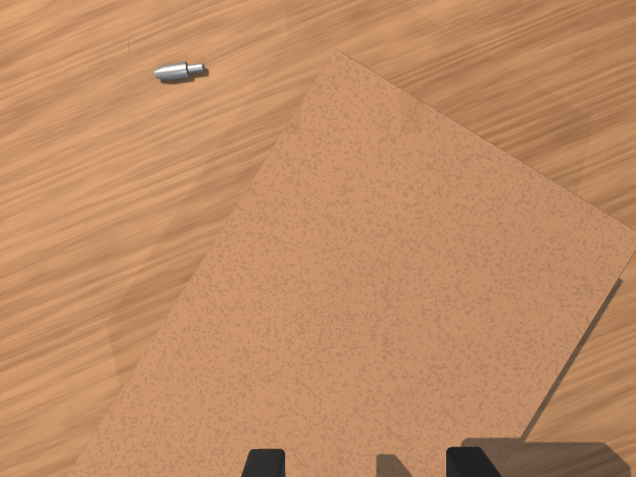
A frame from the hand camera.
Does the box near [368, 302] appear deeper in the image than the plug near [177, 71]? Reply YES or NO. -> NO
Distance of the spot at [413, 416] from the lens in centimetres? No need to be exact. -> Approximately 21 centimetres
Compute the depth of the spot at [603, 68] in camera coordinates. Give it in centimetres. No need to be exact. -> Approximately 28 centimetres
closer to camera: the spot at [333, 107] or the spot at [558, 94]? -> The spot at [333, 107]
